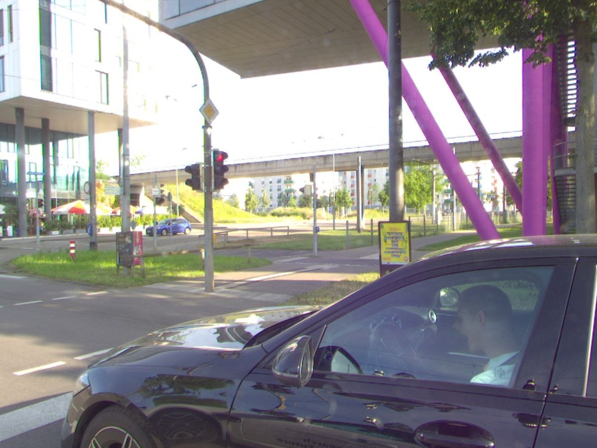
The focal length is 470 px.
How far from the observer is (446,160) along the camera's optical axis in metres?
19.1

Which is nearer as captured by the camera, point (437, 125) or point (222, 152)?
point (222, 152)

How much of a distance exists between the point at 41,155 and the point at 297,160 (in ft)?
87.8

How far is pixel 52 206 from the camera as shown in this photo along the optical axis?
4547 centimetres

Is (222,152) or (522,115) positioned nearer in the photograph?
(222,152)

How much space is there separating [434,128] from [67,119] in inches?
1525

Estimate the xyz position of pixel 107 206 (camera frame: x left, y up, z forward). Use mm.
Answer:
(23289, 2087, 58175)

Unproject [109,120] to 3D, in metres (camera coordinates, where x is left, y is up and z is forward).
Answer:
(18.16, 9.64, 45.94)

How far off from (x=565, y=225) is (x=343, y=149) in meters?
24.1

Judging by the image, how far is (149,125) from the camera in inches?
1938

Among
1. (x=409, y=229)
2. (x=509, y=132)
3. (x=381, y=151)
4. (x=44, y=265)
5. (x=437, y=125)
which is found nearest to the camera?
(x=409, y=229)

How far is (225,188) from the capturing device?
1024cm

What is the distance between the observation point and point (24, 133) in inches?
1609

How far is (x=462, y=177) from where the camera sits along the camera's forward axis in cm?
1885

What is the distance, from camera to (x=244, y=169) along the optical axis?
52542 mm

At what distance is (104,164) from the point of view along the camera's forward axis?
79832mm

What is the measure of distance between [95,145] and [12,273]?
10.4 metres

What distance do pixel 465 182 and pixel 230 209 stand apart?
59316 mm

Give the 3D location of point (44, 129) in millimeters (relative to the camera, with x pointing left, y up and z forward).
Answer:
(23803, 8537, 45027)

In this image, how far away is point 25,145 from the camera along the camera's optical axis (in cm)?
4089

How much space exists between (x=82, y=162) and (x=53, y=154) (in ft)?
11.3

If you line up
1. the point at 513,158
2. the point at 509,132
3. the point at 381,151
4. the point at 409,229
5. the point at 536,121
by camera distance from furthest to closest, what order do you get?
the point at 381,151, the point at 513,158, the point at 509,132, the point at 536,121, the point at 409,229

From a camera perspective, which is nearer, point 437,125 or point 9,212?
point 437,125
